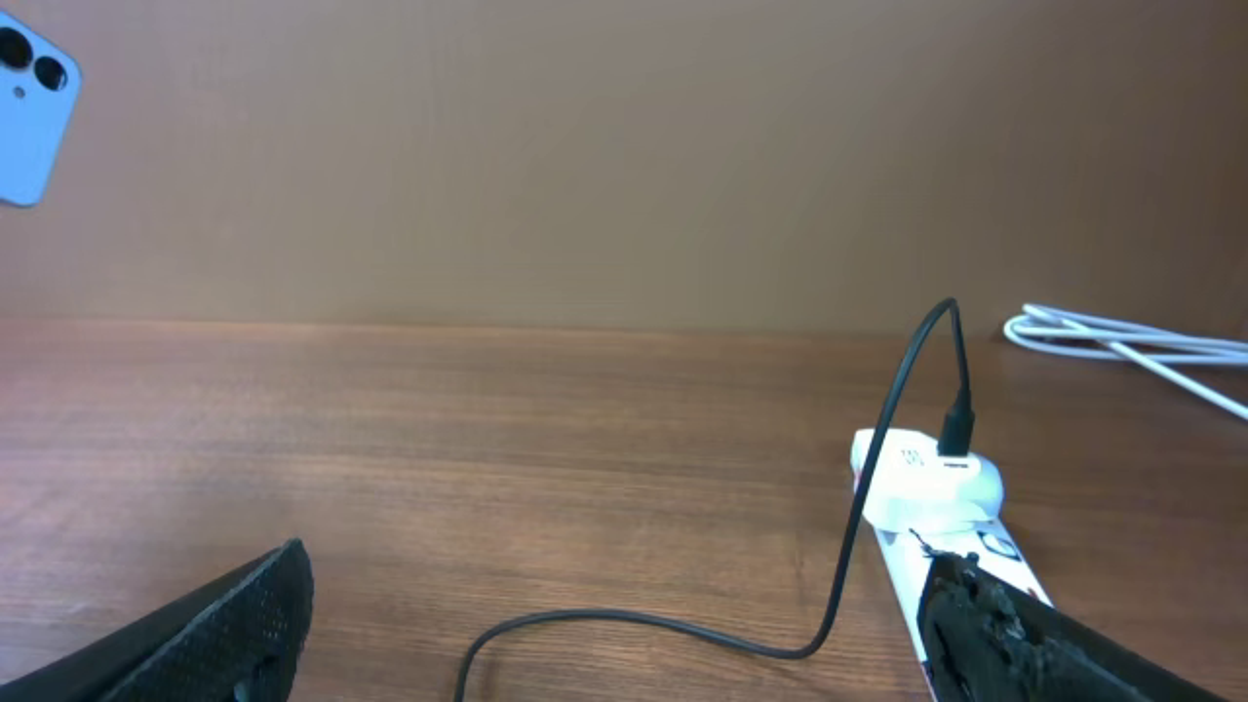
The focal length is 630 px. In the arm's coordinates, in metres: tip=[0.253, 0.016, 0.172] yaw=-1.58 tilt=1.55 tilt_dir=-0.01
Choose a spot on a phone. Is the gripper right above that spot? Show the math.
Phone: at (41, 77)
Going straight down, the gripper lands: below the picture
Offset right in the picture ≈ -0.227 m
Offset up in the picture ≈ 0.198 m
Picture right, in the arm's axes = (cos(yaw), sin(yaw)) = (cos(-1.58), sin(-1.58)) = (-0.009, -1.000)
Picture up, in the arm's axes = (-sin(yaw), cos(yaw)) = (1.000, -0.009)
Move = offset right × picture right + offset up × picture up = -0.227 × (-0.009, -1.000) + 0.198 × (1.000, -0.009) = (0.200, 0.225) m
Target = tip + move = (0.253, 0.016) + (0.200, 0.225) = (0.453, 0.241) m
Length of the move = √(0.200² + 0.225²) = 0.301 m
Lined up (within 0.02 m)? 0.301 ≥ 0.02, so no
